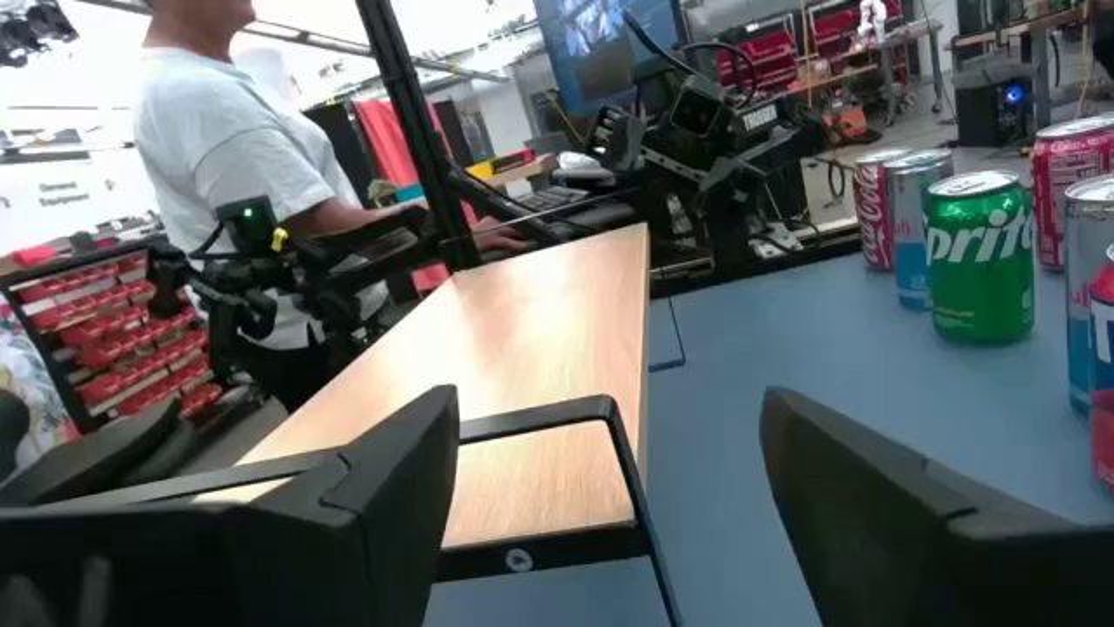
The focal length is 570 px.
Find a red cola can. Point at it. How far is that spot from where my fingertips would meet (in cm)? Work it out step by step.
Where the fingertips would meet: at (617, 415), depth ≈ 10.9 cm
Red cola can: at (872, 199), depth ≈ 55.7 cm
Forward = object depth - fingertip depth = 55.7 - 10.9 = 44.8 cm
Right of the fingertips ≈ 29.7 cm
Down from the fingertips ≈ -13.7 cm
Distance = sqrt(forward^2 + right^2 + down^2) = sqrt(44.8^2 + 29.7^2 + (-13.7)^2) = 55.5 cm
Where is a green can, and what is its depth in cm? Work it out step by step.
Pixel: (980, 208)
Edge pixels: (979, 173), (979, 340)
Size in the image = 340 - 173 = 167 px
Physical size ≈ 12.2 cm
Depth = focal length * physical size / size in the image = 570 * 12.2 / 167 = 41.6 cm
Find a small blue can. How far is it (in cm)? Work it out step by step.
Pixel: (914, 171)
Edge pixels: (919, 152), (919, 310)
Size in the image = 310 - 152 = 158 px
Physical size ≈ 13.9 cm
Depth = focal length * physical size / size in the image = 570 * 13.9 / 158 = 50.1 cm
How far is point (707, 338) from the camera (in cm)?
54.1
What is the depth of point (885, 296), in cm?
51.6
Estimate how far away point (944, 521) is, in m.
0.061
